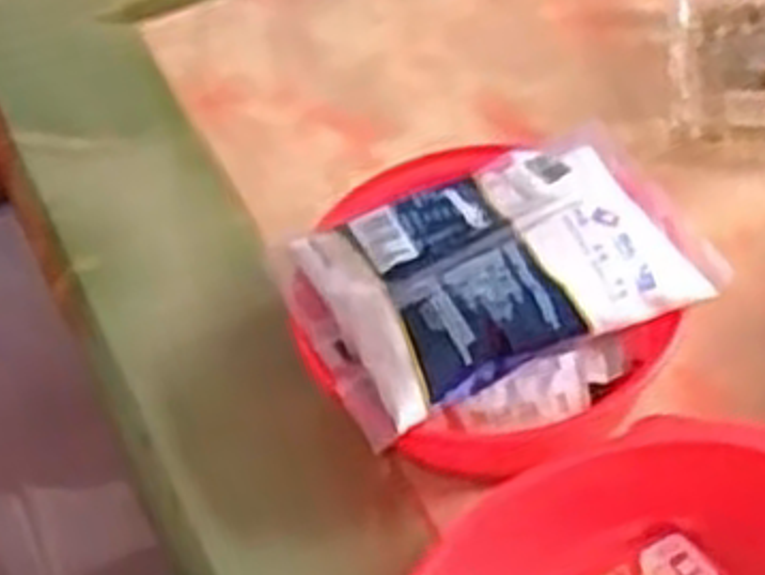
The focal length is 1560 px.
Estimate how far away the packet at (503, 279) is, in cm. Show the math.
Opposite edges: (305, 359), (648, 205)
Actual size ~ 16.1 cm
Size in pixels = sqrt((648 - 305)**2 + (359 - 205)**2) = 376 px
Depth = focal length * actual size / size in pixels = 1560 * 16.1 / 376 = 66.8 cm
